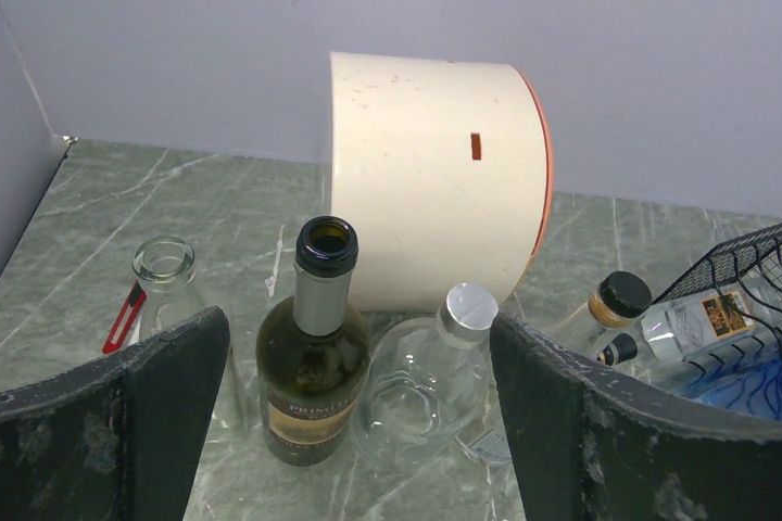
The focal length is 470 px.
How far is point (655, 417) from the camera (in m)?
0.067
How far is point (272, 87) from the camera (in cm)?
57.5
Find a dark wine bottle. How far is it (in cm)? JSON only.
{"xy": [312, 341], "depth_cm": 26.9}
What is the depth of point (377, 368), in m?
0.349
